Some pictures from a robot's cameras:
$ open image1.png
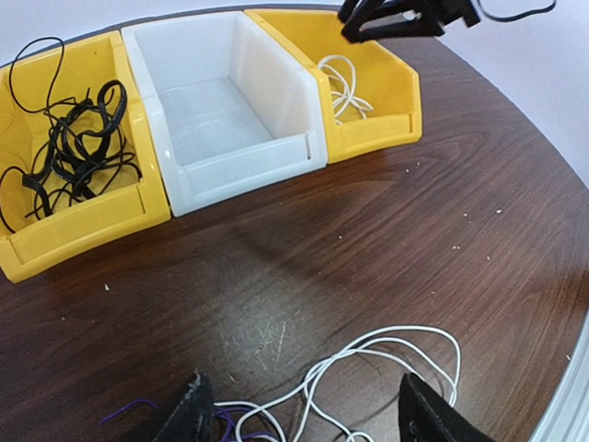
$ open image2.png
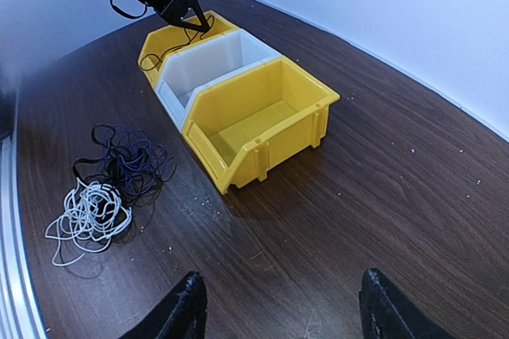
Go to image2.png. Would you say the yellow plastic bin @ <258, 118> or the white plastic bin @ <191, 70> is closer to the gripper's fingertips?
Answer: the yellow plastic bin
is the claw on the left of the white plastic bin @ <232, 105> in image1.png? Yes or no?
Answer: no
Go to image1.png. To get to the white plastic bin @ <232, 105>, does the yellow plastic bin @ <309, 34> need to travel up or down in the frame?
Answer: down
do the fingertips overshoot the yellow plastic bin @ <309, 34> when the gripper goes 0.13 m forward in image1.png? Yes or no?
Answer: no
